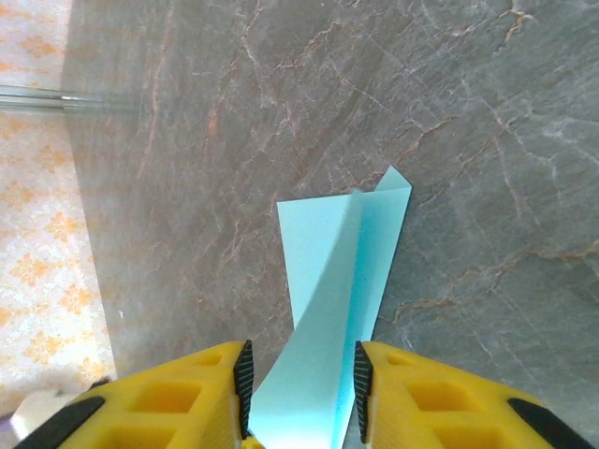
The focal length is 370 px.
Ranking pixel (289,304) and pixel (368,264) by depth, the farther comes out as pixel (289,304).
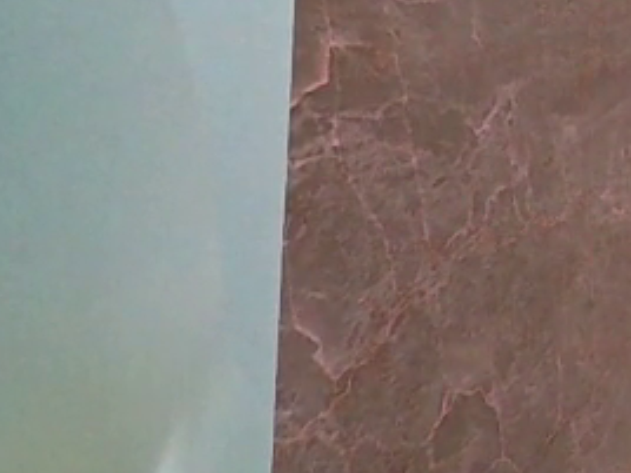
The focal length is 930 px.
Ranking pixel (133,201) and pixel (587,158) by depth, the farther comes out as pixel (587,158).
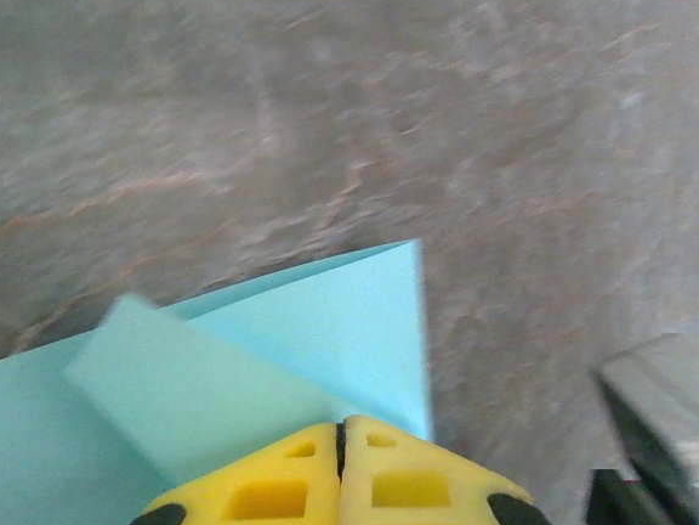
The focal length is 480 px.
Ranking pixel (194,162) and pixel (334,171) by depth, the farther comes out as pixel (334,171).
